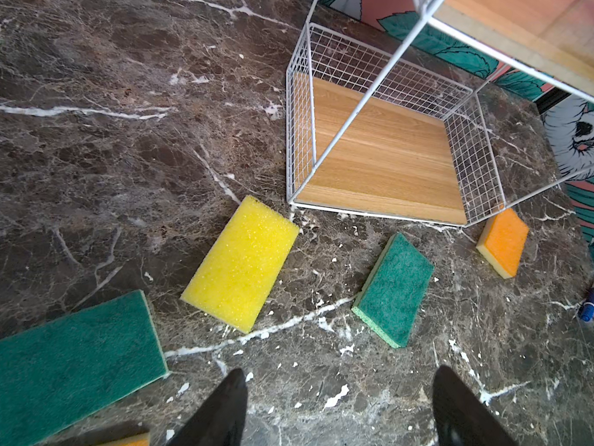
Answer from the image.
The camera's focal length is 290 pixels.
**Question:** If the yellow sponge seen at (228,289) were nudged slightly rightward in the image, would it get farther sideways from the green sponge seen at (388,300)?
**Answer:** no

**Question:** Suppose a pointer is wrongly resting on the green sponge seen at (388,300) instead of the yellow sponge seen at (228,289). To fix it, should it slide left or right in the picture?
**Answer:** left

